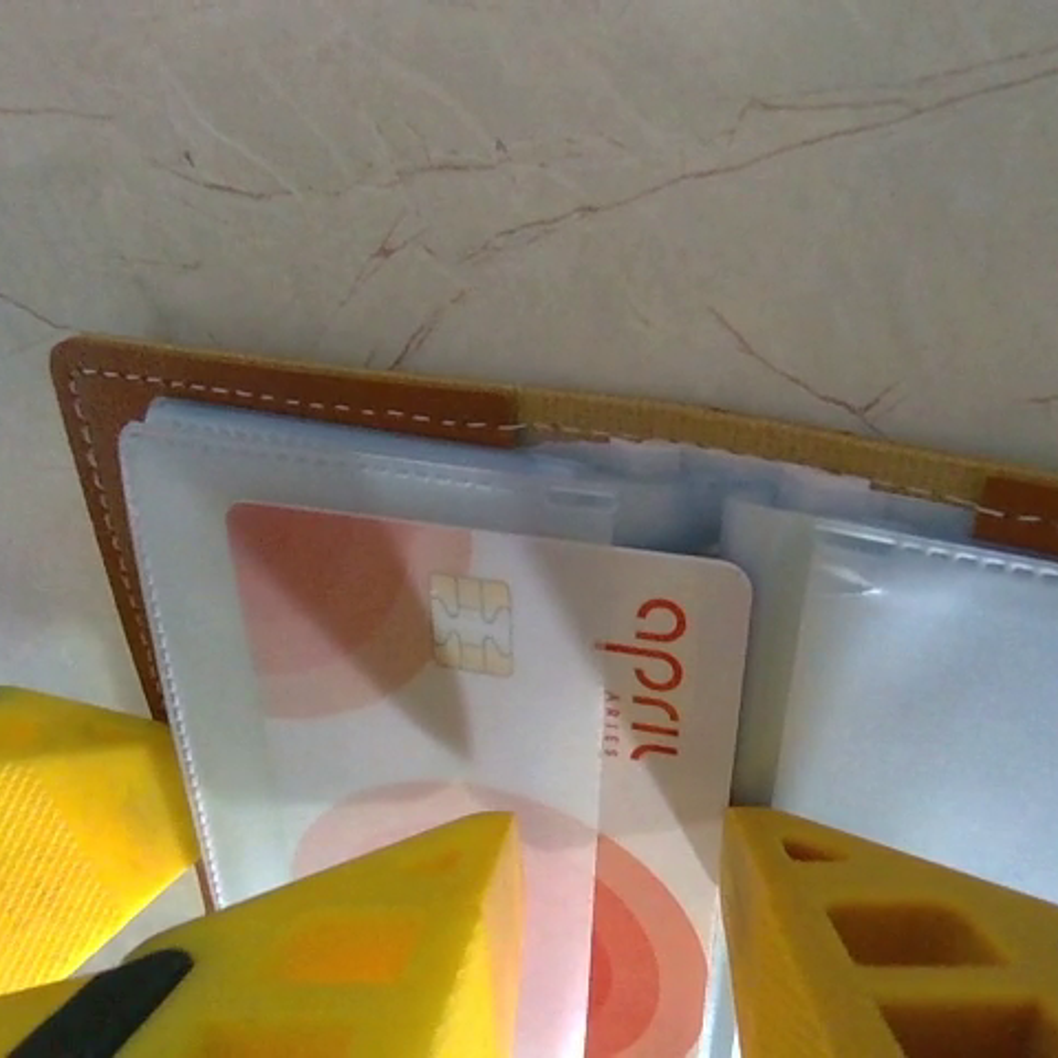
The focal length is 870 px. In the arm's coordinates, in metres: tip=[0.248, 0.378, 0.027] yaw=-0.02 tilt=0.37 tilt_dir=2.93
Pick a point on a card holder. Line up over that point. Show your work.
Card holder: at (285, 389)
Going straight down, the gripper lands at: (628, 840)
Offset right in the image ≈ -0.039 m
Offset up in the image ≈ 0.047 m
Image right, in the arm's axes = (cos(yaw), sin(yaw)) = (cos(-0.02), sin(-0.02)) = (1.000, -0.020)
Image up, in the arm's axes = (-sin(yaw), cos(yaw)) = (0.020, 1.000)
Move = offset right * image right + offset up * image up = -0.039 * (1.000, -0.020) + 0.047 * (0.020, 1.000) = (-0.038, 0.048) m
New position = tip + move = (0.248, 0.378) + (-0.038, 0.048) = (0.210, 0.426) m
Length of the move = sqrt((-0.038)^2 + 0.048^2) = 0.061 m
Already lined up (within 0.02 m)? 0.061 >= 0.02, so no
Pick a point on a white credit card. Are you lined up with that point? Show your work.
White credit card: at (571, 662)
Going straight down, the gripper lands at: (628, 840)
Offset right in the image ≈ -0.005 m
Offset up in the image ≈ 0.022 m
Image right, in the arm's axes = (cos(yaw), sin(yaw)) = (cos(-0.02), sin(-0.02)) = (1.000, -0.020)
Image up, in the arm's axes = (-sin(yaw), cos(yaw)) = (0.020, 1.000)
Move = offset right * image right + offset up * image up = -0.005 * (1.000, -0.020) + 0.022 * (0.020, 1.000) = (-0.005, 0.022) m
New position = tip + move = (0.248, 0.378) + (-0.005, 0.022) = (0.243, 0.400) m
Length of the move = sqrt((-0.005)^2 + 0.022^2) = 0.023 m
Lined up (within 0.02 m)? 0.023 >= 0.02, so no
